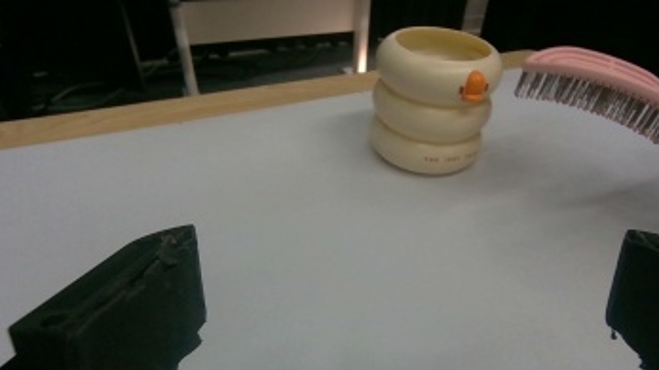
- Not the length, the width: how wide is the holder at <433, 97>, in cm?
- 9.9 centimeters
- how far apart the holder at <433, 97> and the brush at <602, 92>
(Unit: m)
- 0.115 meters
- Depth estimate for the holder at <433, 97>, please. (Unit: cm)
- 31.1 centimeters
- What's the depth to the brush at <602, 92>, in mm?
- 280 millimeters
